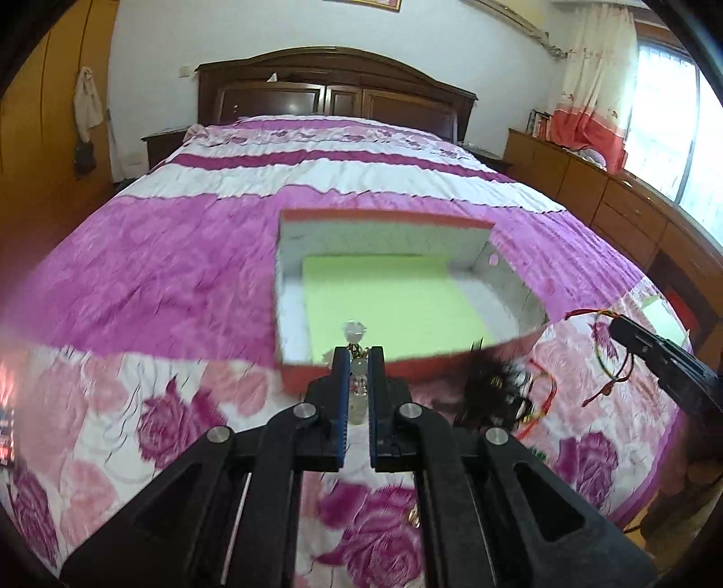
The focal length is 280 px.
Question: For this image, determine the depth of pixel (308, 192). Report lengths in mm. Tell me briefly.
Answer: Measured from the camera, pixel (308, 192) is 514 mm away.

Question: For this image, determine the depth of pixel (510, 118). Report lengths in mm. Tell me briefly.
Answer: Measured from the camera, pixel (510, 118) is 1838 mm away.

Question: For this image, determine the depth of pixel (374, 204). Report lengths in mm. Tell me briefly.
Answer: Measured from the camera, pixel (374, 204) is 515 mm away.

